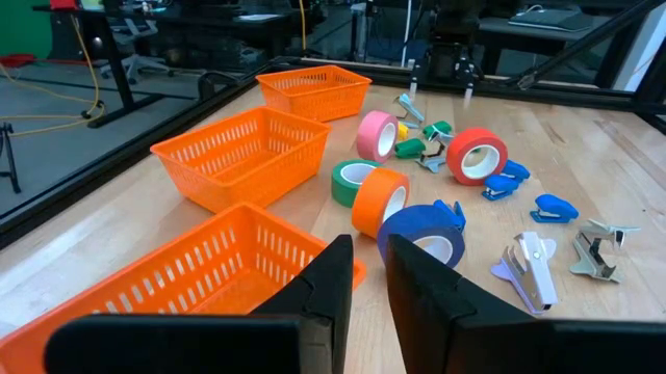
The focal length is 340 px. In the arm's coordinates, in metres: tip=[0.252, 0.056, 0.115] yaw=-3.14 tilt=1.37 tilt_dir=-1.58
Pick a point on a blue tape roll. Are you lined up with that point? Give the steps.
Blue tape roll: pixel (421, 222)
Going straight down, the gripper lands: below the picture
Error right in the picture ≈ 0.052 m
Error up in the picture ≈ 0.105 m
Picture right, in the arm's axes = (cos(yaw), sin(yaw)) = (cos(-3.14), sin(-3.14)) = (-1.000, -0.002)
Picture up, in the arm's axes = (-sin(yaw), cos(yaw)) = (0.002, -1.000)
Move = error right * picture right + error up * picture up = 0.052 * (-1.000, -0.002) + 0.105 * (0.002, -1.000) = (-0.052, -0.105) m
Goal = tip + move = (0.252, 0.056) + (-0.052, -0.105) = (0.200, -0.049) m
Distance to move = sqrt((-0.052)^2 + (-0.105)^2) = 0.117 m
Lined up (within 0.02 m)? 0.117 >= 0.02, so no
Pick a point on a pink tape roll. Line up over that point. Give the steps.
Pink tape roll: pixel (378, 129)
Going straight down, the gripper lands: below the picture
Error right in the picture ≈ 0.039 m
Error up in the picture ≈ 0.285 m
Picture right, in the arm's axes = (cos(yaw), sin(yaw)) = (cos(-3.14), sin(-3.14)) = (-1.000, -0.002)
Picture up, in the arm's axes = (-sin(yaw), cos(yaw)) = (0.002, -1.000)
Move = error right * picture right + error up * picture up = 0.039 * (-1.000, -0.002) + 0.285 * (0.002, -1.000) = (-0.038, -0.285) m
Goal = tip + move = (0.252, 0.056) + (-0.038, -0.285) = (0.214, -0.229) m
Distance to move = sqrt((-0.038)^2 + (-0.285)^2) = 0.288 m
Lined up before moving (within 0.02 m)? 0.288 >= 0.02, so no
